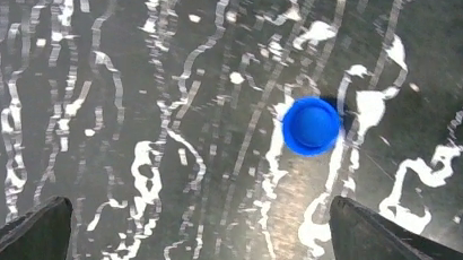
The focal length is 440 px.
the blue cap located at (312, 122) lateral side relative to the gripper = right
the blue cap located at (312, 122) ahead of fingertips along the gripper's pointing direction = 9 centimetres
